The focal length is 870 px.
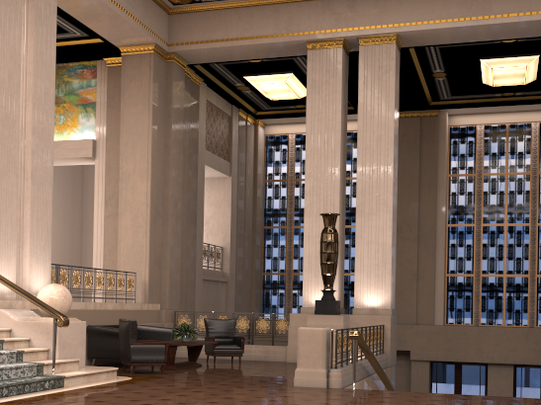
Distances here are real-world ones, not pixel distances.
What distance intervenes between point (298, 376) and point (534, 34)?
916 cm

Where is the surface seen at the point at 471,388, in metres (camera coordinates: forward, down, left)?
(22.85, 4.86, -5.22)

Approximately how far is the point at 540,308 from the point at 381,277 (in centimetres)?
801

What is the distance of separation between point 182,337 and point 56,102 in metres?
7.25

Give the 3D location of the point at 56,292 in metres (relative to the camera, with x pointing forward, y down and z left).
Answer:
(11.78, 1.24, 2.94)

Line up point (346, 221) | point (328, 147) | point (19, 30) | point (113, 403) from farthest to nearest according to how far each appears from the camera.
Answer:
point (346, 221) > point (328, 147) > point (19, 30) > point (113, 403)

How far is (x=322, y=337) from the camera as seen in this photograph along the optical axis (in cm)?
1173

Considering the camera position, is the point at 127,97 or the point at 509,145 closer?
the point at 127,97

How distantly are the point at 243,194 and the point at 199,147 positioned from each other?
3744mm

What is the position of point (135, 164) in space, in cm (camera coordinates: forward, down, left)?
(1774, -77, 276)

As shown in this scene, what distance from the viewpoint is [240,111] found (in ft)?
77.9

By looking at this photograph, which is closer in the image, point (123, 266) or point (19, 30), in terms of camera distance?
point (19, 30)

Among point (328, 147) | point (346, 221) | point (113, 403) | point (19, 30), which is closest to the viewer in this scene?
point (113, 403)

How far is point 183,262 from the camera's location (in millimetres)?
19233

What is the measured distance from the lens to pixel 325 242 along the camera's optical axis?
51.9 ft

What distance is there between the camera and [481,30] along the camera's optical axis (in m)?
17.2

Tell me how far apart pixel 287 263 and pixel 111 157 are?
309 inches

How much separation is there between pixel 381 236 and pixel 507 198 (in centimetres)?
787

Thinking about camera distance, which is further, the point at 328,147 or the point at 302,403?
the point at 328,147

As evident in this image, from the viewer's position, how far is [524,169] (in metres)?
23.7

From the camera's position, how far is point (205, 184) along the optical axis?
2313 centimetres

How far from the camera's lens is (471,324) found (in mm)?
23514

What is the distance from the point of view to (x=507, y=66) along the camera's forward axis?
771 inches
